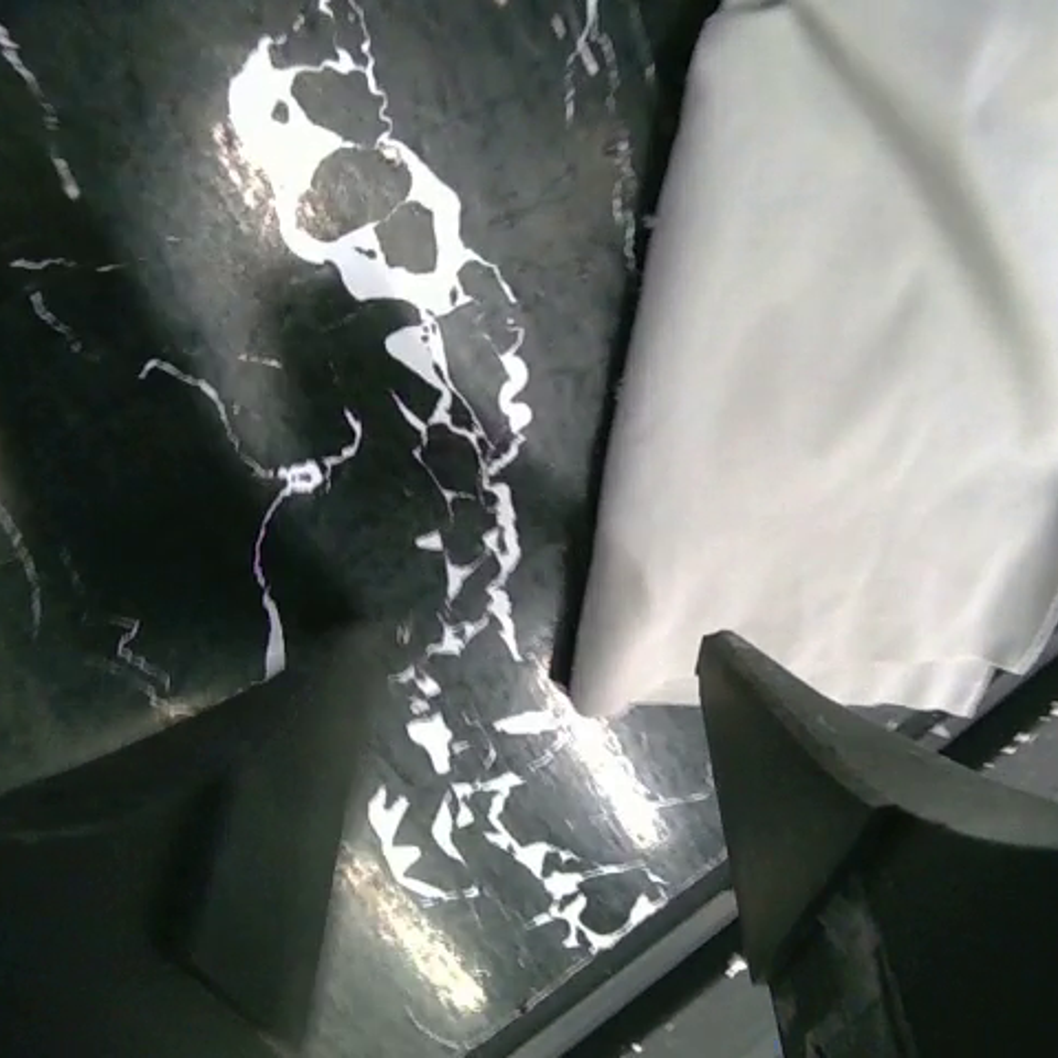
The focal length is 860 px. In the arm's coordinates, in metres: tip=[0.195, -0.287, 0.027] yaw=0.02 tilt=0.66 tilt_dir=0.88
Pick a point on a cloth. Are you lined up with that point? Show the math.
Cloth: pixel (920, 285)
Going straight down, the gripper lands at: (500, 611)
Offset right in the image ≈ 0.093 m
Offset up in the image ≈ 0.056 m
Image right, in the arm's axes = (cos(yaw), sin(yaw)) = (cos(0.02), sin(0.02)) = (1.000, 0.020)
Image up, in the arm's axes = (-sin(yaw), cos(yaw)) = (-0.020, 1.000)
Move = offset right × image right + offset up × image up = 0.093 × (1.000, 0.020) + 0.056 × (-0.020, 1.000) = (0.092, 0.058) m
Target = tip + move = (0.195, -0.287) + (0.092, 0.058) = (0.287, -0.229) m
Length of the move = √(0.092² + 0.058²) = 0.109 m
Lined up (within 0.02 m)? 0.109 ≥ 0.02, so no
